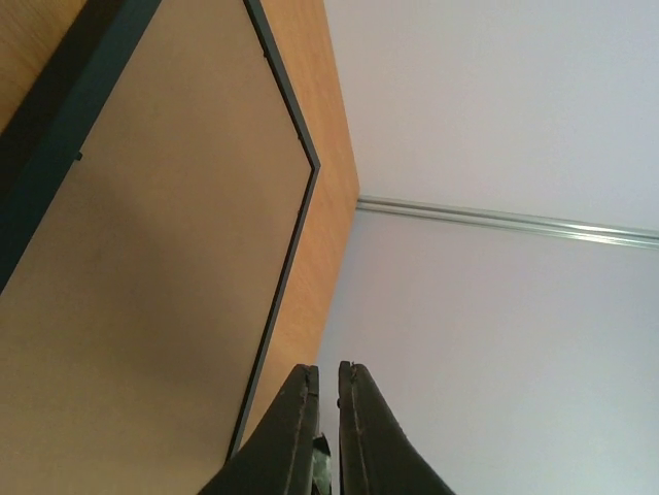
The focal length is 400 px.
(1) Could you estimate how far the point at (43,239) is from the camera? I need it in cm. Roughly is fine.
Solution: 19 centimetres
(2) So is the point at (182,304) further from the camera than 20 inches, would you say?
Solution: no
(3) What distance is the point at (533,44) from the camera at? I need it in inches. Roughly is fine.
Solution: 21 inches
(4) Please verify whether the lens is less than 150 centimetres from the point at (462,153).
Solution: yes
